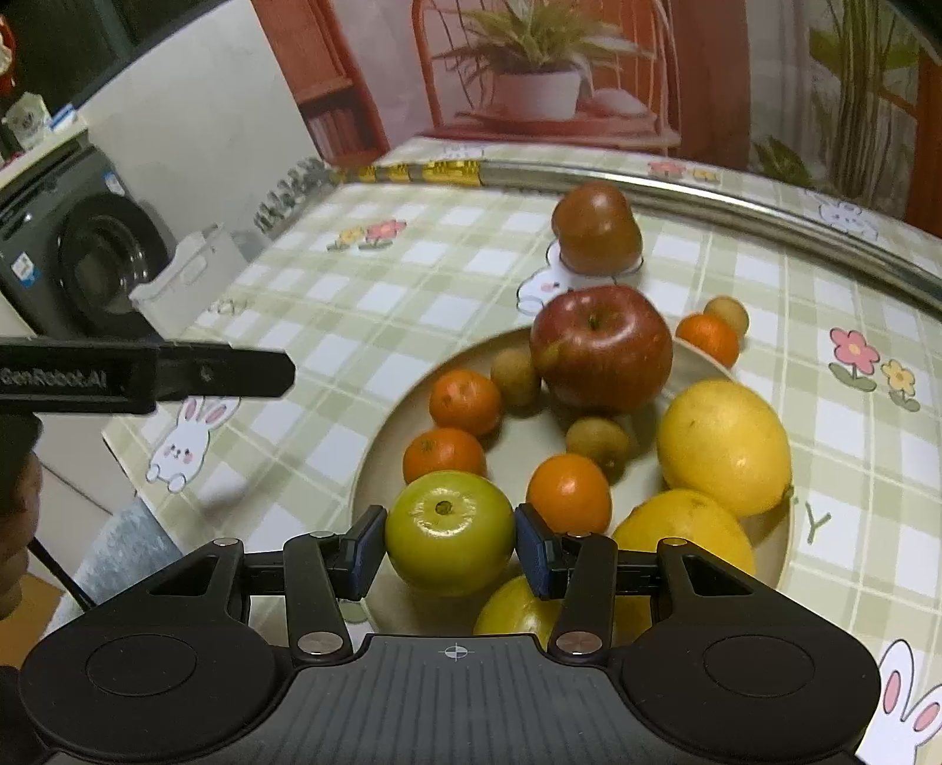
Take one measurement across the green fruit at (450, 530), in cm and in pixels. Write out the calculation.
Real size ≈ 4.0 cm
Endpoints: (450, 469), (450, 596)
Size in pixels = 596 − 469 = 127 px
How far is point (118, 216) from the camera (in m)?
0.98
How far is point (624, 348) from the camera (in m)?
0.17
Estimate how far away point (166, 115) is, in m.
0.92
